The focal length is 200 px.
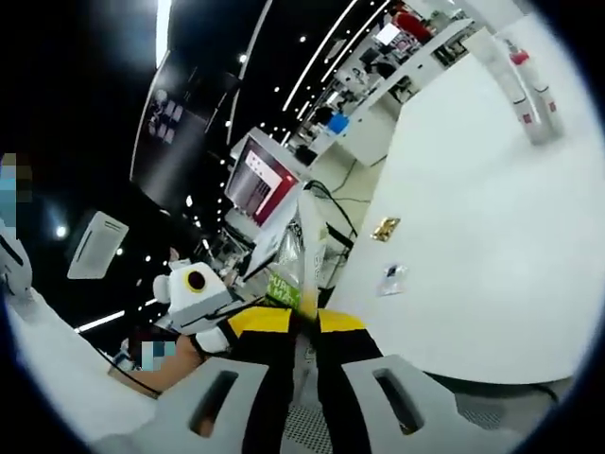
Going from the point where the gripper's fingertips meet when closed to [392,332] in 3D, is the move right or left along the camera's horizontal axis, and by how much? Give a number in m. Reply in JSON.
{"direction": "right", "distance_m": 0.119}

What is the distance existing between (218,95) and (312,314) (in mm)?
624

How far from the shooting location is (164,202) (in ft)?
2.306

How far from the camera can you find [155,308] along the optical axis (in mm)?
3870

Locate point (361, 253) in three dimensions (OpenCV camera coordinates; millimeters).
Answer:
(137, 73, 461)

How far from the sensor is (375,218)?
0.504m

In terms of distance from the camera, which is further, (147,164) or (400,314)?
(147,164)

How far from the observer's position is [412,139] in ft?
1.862

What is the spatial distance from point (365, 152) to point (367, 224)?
2742 millimetres

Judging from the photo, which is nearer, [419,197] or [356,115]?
[419,197]

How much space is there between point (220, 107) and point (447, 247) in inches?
25.79

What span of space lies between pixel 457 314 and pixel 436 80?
1.045 metres

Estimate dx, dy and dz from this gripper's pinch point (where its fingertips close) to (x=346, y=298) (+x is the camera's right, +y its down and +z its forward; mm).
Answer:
(79, 105, 274)

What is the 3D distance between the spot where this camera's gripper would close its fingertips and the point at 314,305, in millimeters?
29

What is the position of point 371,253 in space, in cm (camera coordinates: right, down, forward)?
(15.1, 6.6, 42.6)

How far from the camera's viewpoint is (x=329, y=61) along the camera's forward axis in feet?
14.992

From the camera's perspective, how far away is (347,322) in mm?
89

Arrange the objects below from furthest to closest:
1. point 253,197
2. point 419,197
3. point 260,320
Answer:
1. point 253,197
2. point 419,197
3. point 260,320

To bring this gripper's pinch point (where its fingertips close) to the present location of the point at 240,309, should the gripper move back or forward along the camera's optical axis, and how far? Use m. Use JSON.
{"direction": "forward", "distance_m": 0.075}

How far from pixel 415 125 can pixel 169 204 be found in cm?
103.5

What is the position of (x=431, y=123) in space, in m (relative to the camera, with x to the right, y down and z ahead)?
(0.416, -0.327, 0.497)

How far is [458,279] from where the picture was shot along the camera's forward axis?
199 mm

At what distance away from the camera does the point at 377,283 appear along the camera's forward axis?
0.347 m

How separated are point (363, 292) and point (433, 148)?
407 millimetres

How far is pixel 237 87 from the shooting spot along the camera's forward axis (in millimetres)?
459

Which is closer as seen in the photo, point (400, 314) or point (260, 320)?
point (260, 320)

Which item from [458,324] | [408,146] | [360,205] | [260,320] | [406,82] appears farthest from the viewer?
[406,82]
